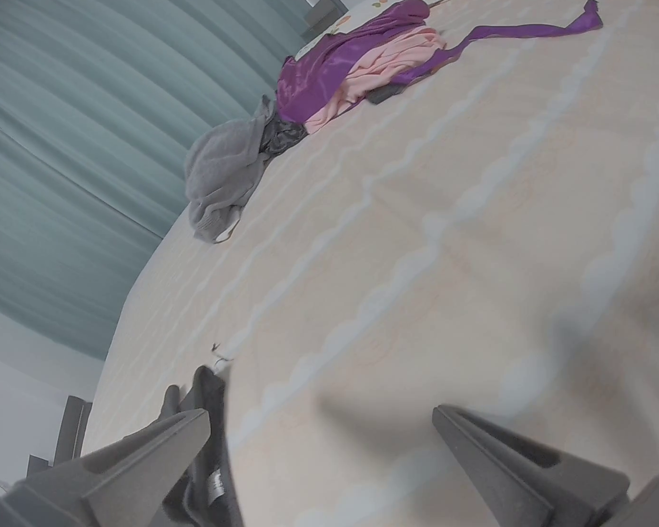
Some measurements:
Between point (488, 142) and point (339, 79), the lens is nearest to point (488, 142).
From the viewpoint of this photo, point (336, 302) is 15 centimeters away.
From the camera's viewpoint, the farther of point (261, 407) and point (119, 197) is point (119, 197).
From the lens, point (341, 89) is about 32 centimeters away.
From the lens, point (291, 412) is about 12 centimeters away.
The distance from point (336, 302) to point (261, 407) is 8 centimeters.
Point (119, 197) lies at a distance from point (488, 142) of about 182 centimeters.
